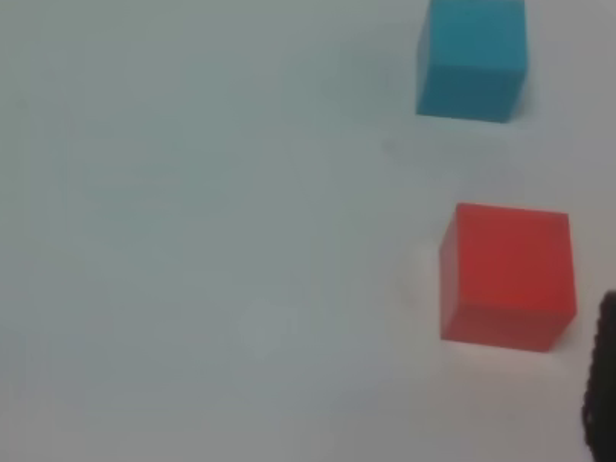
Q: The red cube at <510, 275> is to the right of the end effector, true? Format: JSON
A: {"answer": true}
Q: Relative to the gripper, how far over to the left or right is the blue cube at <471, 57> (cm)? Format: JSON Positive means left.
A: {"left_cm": -12.7}
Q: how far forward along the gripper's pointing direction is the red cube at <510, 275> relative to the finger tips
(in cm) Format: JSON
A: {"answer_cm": 18.6}
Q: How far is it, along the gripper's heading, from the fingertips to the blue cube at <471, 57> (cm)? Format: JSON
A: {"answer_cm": 27.1}
